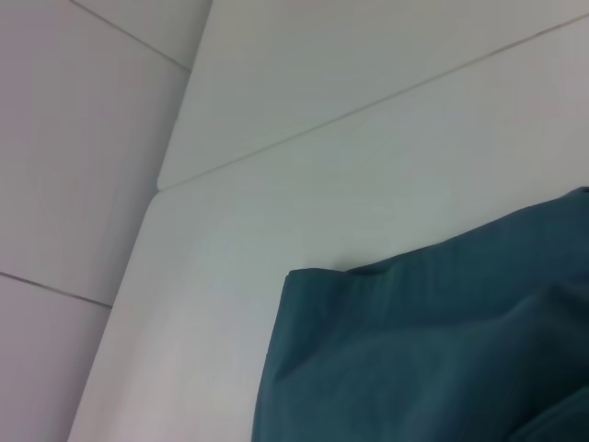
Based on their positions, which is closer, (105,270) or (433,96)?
(433,96)

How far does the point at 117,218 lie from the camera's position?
32.26 inches

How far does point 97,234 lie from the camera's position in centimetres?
80.0

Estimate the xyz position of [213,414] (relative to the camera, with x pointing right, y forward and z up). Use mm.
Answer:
(-74, 477, -163)

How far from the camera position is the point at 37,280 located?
0.75 m

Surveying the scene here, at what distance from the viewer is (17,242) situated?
2.423 ft

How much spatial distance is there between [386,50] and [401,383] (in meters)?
0.30

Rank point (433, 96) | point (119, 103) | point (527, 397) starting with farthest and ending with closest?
point (119, 103)
point (433, 96)
point (527, 397)

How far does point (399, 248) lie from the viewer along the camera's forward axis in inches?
14.67

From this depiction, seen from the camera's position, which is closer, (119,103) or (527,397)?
(527,397)

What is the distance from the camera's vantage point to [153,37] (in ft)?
2.86

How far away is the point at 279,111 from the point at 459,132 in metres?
0.26

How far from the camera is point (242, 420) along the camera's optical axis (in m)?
0.44

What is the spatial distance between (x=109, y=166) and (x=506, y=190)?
0.64 m

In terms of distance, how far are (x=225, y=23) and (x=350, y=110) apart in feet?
1.40

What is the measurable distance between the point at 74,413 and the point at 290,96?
1.709 feet

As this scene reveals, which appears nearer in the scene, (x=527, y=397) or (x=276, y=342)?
(x=527, y=397)

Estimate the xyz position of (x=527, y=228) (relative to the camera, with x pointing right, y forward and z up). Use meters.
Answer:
(0.113, 0.277, -0.003)

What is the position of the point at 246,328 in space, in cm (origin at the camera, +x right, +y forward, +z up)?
(-4.7, 48.6, -9.2)

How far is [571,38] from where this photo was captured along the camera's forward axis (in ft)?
1.07

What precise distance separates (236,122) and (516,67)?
15.02 inches

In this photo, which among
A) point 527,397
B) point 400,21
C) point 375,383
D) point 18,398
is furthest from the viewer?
point 18,398

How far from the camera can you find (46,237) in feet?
2.49
